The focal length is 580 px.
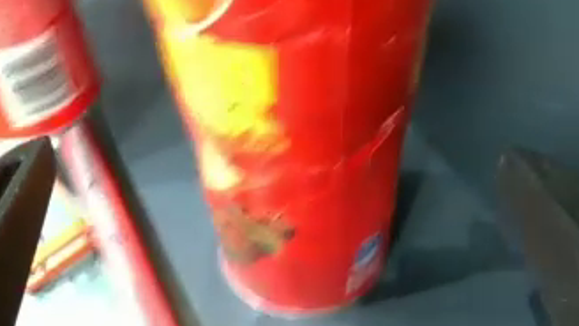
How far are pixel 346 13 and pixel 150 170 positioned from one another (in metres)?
0.187

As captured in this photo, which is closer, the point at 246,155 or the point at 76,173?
the point at 246,155

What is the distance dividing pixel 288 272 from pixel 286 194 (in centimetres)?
4.9

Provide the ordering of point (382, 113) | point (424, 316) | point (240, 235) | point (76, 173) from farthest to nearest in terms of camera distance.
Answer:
1. point (76, 173)
2. point (424, 316)
3. point (240, 235)
4. point (382, 113)

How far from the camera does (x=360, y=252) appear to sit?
0.607 ft

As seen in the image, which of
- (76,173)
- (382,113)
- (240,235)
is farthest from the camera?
(76,173)

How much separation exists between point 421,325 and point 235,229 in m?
0.086

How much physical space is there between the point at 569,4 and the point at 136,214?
24.5 centimetres

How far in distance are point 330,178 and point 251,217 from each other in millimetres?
31

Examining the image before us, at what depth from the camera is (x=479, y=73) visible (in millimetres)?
287

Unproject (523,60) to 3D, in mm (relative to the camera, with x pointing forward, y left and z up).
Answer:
(290, -114, 50)

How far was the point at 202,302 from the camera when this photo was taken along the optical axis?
0.751 ft

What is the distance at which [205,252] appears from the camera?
0.242 metres

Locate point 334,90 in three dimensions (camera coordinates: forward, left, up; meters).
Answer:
(0.116, -0.009, 0.014)

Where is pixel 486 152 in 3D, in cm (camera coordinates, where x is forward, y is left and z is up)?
(25.9, -8.6, 0.4)

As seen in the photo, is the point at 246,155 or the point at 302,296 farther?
the point at 302,296

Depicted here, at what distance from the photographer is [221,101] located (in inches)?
4.73

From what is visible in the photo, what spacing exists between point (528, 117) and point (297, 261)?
14.7 centimetres

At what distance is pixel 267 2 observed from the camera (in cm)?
9.5

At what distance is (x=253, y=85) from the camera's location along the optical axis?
0.113m

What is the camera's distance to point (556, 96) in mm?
274

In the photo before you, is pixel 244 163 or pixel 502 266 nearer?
pixel 244 163

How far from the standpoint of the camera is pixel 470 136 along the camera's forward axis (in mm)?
265
